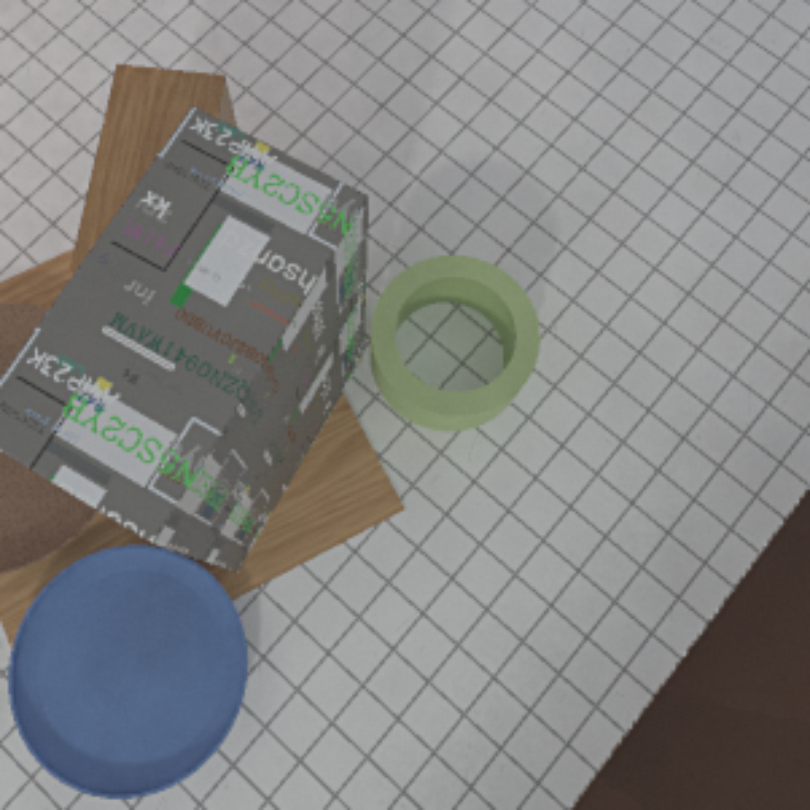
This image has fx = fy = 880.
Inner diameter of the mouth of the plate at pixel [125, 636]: 14.0 cm
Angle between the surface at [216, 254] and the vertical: 90 degrees
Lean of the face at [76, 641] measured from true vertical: 90 degrees
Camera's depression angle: 76 degrees
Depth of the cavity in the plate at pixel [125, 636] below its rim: 1.0 cm
